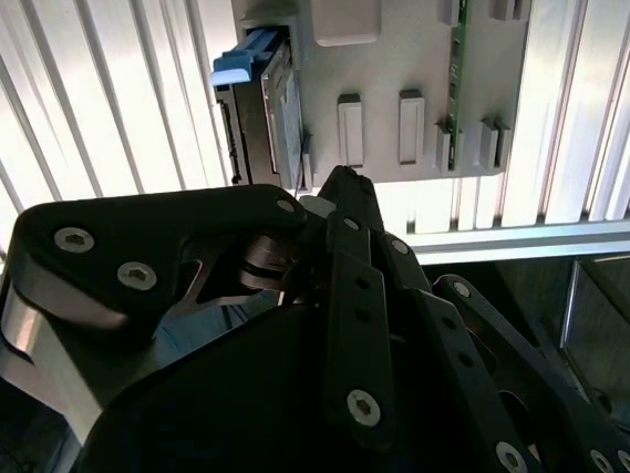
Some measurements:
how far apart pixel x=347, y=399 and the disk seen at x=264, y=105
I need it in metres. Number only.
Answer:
0.154
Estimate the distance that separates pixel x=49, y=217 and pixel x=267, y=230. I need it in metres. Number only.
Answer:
0.045
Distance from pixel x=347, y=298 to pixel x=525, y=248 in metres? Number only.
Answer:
0.381
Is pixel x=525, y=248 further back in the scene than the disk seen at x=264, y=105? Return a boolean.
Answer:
true
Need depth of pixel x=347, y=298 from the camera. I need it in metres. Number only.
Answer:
0.087
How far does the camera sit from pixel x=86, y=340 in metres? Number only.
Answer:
0.074
